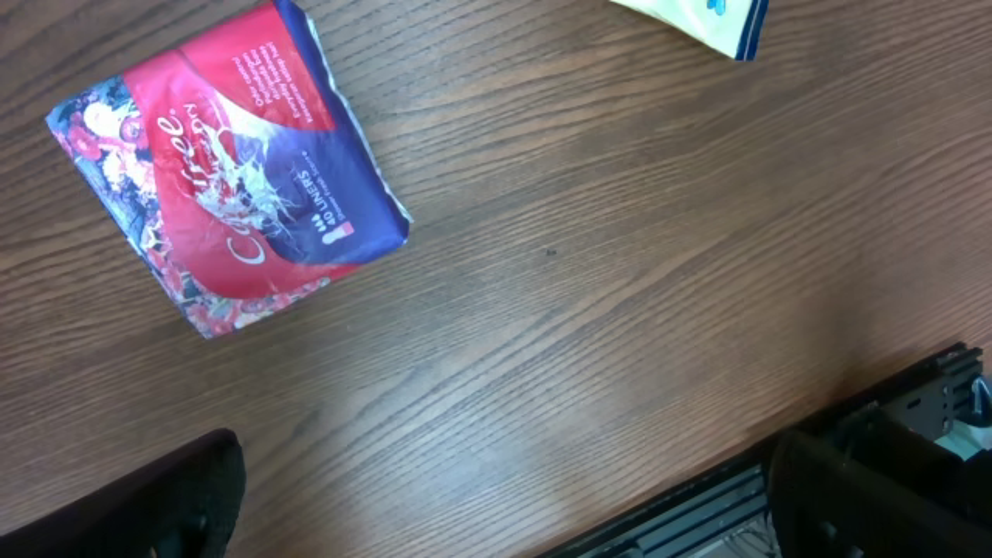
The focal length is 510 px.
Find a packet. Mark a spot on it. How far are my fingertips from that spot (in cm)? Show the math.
Where the fingertips would meet: at (492, 458), depth ≈ 9.5 cm
Packet: at (214, 144), depth ≈ 23.0 cm
Ahead = object depth − fingertip depth = 23.0 − 9.5 = 13.5 cm
Right of the fingertips ≈ -12.9 cm
Down from the fingertips ≈ -9.6 cm
Distance = √(ahead² + right² + down²) = √(13.5² + (-12.9)² + (-9.6)²) = 21.0 cm
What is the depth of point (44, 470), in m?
0.303
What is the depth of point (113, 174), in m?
0.226
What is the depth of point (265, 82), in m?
0.230
